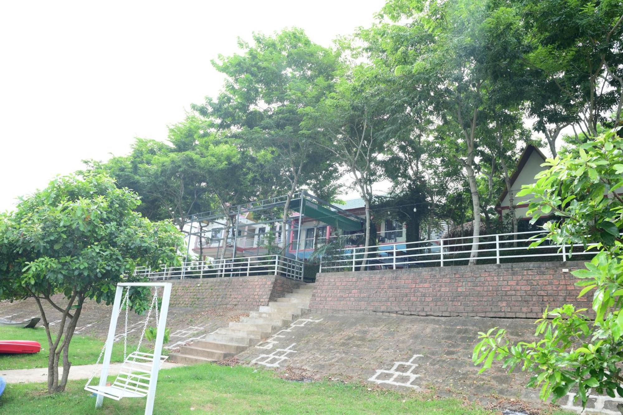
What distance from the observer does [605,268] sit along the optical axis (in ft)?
6.84

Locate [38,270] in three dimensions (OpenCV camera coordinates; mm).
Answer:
(-4090, 943, 6441)

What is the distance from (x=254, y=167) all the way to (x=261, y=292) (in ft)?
25.6

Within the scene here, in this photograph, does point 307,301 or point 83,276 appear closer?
point 83,276

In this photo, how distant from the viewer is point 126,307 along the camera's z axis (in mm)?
7477

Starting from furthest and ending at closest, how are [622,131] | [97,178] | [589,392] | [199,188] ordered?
[199,188], [622,131], [97,178], [589,392]

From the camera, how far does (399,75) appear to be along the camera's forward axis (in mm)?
13227

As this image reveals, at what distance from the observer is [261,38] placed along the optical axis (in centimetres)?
1986

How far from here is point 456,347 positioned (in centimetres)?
906

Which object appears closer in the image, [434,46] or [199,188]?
[434,46]

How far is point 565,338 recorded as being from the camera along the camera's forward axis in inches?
105

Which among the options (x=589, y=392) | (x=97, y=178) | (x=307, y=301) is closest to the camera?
(x=589, y=392)

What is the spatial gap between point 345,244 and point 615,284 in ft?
56.9

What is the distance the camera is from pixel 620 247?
2.71 meters

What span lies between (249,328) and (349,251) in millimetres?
6840

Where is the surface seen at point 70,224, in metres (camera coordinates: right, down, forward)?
(-3.85, 0.27, 6.87)

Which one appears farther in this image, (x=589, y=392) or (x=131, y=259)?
(x=131, y=259)

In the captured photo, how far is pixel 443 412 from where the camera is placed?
6496 millimetres

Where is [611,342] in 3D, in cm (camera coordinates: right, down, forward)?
(182, 82, 260)

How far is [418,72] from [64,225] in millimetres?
10207

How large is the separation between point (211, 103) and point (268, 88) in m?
3.04

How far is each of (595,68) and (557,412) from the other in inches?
372

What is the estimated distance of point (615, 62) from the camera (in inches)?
440
